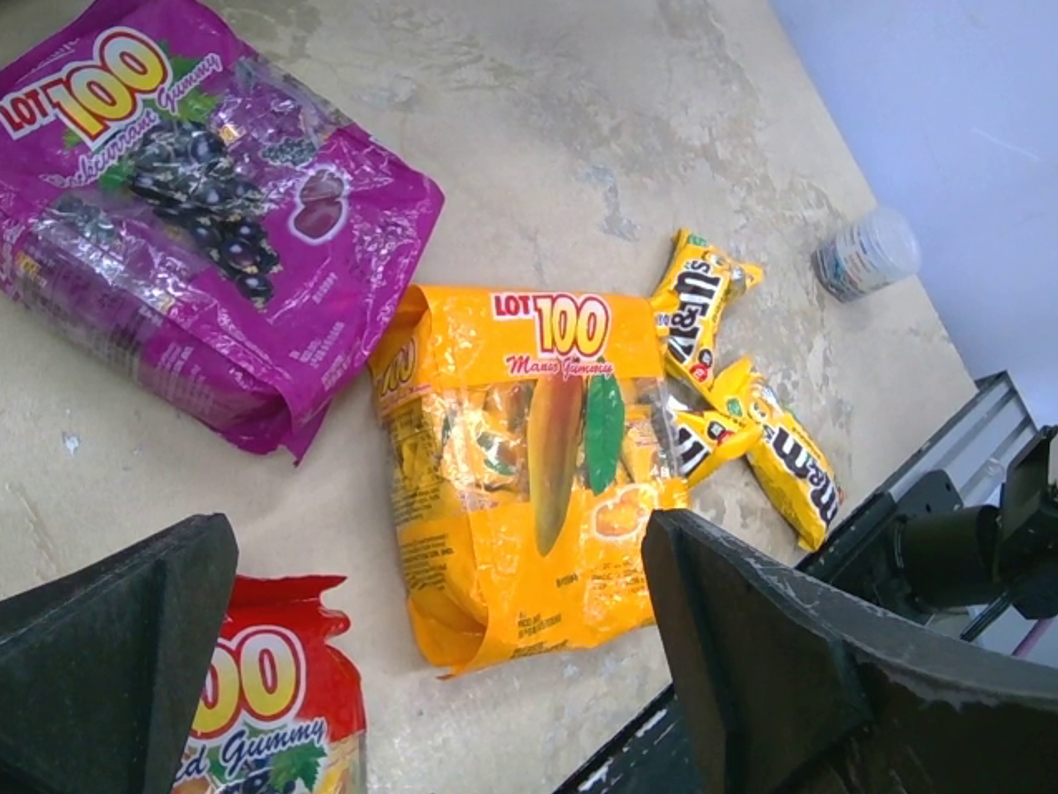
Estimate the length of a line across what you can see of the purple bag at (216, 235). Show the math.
True size ≈ 16.8 cm
Opposite edges: (2, 70), (369, 353)
Apparent size = sqrt((369 - 2)^2 + (353 - 70)^2) = 463 px
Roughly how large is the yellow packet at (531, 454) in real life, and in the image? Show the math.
True size ≈ 15.2 cm
Opposite edges: (506, 291), (562, 646)
Apparent size = sqrt((562 - 506)^2 + (646 - 291)^2) = 359 px
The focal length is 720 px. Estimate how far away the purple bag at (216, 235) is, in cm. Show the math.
Depth = focal length * true size / apparent size = 720 * 16.8 / 463 = 26.1 cm
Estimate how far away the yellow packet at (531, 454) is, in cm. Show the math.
Depth = focal length * true size / apparent size = 720 * 15.2 / 359 = 30.5 cm
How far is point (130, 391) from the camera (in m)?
0.28
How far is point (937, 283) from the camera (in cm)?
68.7
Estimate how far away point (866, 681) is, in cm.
7.1
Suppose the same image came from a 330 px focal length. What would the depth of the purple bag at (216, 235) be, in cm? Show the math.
Depth = focal length * true size / apparent size = 330 * 16.8 / 463 = 12.0 cm
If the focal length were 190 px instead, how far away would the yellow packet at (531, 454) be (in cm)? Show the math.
Depth = focal length * true size / apparent size = 190 * 15.2 / 359 = 8.0 cm
